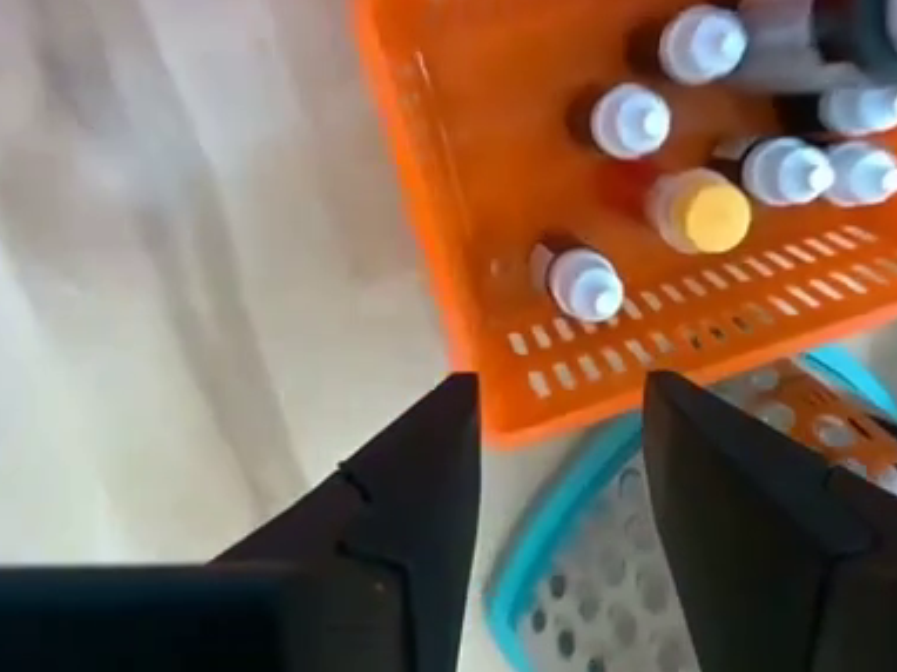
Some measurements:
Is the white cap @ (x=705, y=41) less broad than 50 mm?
Yep

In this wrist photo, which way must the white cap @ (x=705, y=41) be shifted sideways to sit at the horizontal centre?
Left

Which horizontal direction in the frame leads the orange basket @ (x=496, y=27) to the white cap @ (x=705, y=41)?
Right

